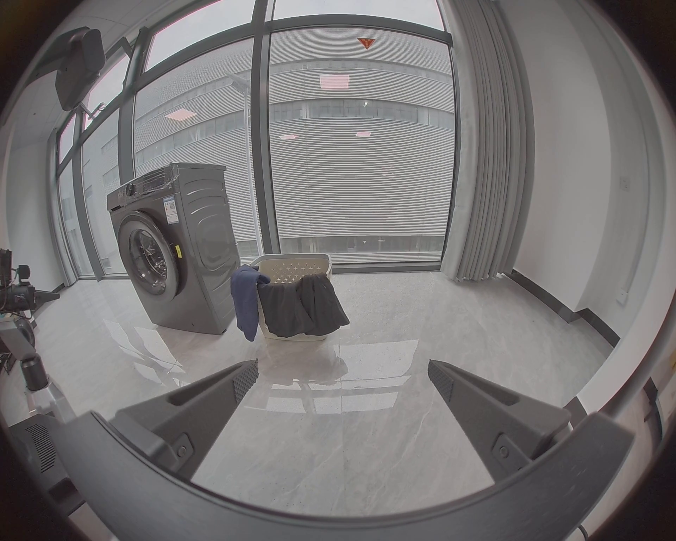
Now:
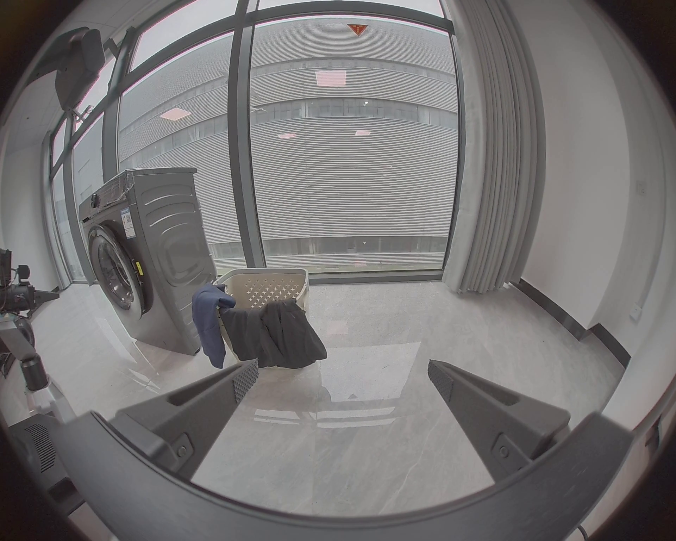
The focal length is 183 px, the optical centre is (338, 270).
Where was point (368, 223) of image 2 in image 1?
[375, 219]
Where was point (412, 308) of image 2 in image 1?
[414, 292]
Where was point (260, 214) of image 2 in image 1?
[277, 209]
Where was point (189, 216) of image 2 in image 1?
[220, 208]
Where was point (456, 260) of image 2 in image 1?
[452, 252]
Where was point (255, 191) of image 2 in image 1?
[273, 189]
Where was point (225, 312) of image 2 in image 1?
[262, 287]
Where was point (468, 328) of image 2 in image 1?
[464, 308]
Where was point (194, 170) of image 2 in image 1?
[224, 168]
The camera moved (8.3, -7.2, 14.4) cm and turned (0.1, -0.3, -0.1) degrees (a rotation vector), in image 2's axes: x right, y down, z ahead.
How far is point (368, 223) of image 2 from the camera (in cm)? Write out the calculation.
In image 1: (375, 219)
Lens distortion: small
With the camera's turn undone = (375, 219) rotated by (-0.1, 0.3, 0.1) degrees = (376, 219)
Disparity in x = 376 - 368 = 8 px, too small to triangulate
Depth ~ 124.1 cm
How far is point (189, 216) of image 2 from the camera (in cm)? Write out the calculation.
In image 1: (220, 208)
Lens distortion: too large to triangulate
Depth ~ 69.1 cm
